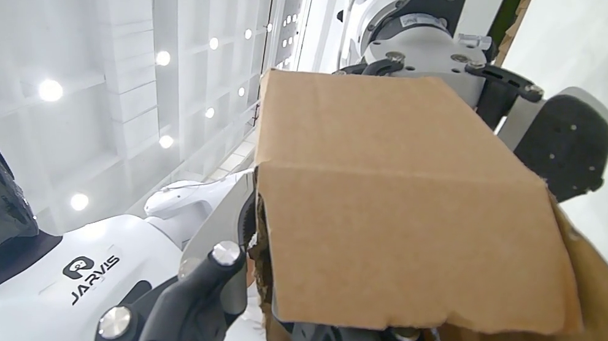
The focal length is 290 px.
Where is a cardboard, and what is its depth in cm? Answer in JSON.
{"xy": [400, 213], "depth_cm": 6.7}
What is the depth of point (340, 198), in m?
0.069
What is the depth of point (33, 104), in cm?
351.2
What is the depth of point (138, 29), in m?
4.300
